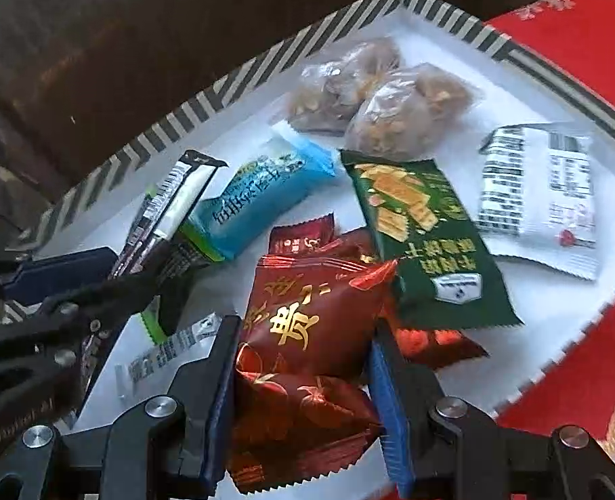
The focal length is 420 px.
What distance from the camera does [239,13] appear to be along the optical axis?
0.36 m

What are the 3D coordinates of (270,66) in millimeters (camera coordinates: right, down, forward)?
(-23, -112, 238)

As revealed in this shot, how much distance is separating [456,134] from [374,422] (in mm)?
164

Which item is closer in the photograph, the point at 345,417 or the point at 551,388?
the point at 345,417

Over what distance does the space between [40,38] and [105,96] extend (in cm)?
9.6

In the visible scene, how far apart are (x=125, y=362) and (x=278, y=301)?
0.436 feet

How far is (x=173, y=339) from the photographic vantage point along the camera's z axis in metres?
0.18

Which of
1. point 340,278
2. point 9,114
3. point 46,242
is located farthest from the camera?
point 9,114

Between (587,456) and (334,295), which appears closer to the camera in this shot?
(587,456)

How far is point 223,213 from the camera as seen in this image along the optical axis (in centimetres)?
19.3

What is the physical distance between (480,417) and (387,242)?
0.09 meters

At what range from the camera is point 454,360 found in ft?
0.48

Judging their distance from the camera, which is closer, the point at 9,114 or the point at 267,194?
the point at 267,194

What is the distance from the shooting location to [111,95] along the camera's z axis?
0.37 m

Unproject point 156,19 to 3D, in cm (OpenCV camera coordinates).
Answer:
(-14.2, -21.5, 33.1)

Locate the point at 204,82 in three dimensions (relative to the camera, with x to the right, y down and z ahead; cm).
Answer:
(-11.0, -17.6, 40.8)

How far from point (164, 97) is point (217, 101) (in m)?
0.20

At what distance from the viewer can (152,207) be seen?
189 mm

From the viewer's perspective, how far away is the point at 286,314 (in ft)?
0.35

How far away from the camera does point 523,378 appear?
14.5 cm

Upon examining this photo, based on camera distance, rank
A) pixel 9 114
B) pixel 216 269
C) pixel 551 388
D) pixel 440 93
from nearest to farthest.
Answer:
pixel 551 388
pixel 440 93
pixel 216 269
pixel 9 114

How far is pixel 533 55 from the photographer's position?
0.577ft

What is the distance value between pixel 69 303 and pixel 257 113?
0.567 feet
